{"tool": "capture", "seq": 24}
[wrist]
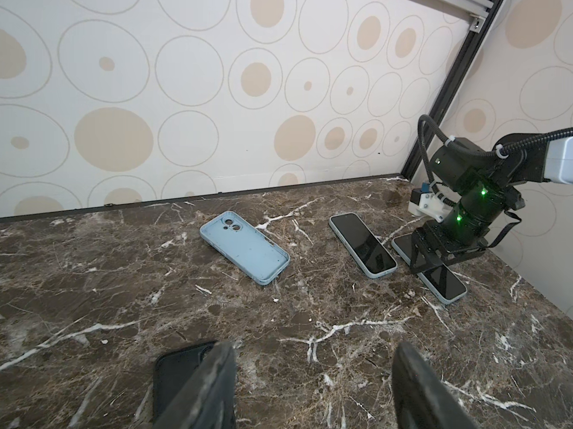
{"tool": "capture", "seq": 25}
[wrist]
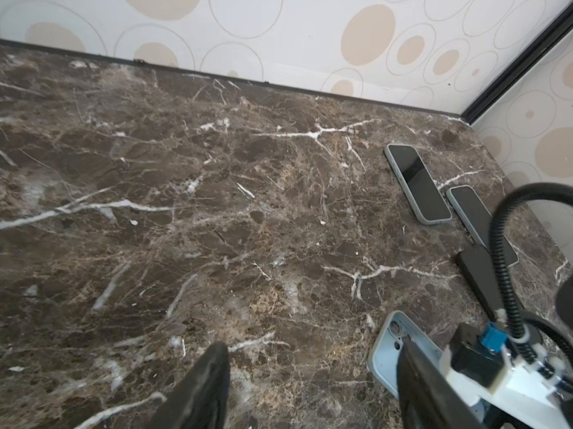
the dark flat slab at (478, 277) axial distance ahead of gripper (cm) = 26
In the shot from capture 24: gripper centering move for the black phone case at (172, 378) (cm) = 15 left, then 22 down
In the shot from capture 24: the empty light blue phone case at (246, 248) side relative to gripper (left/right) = left
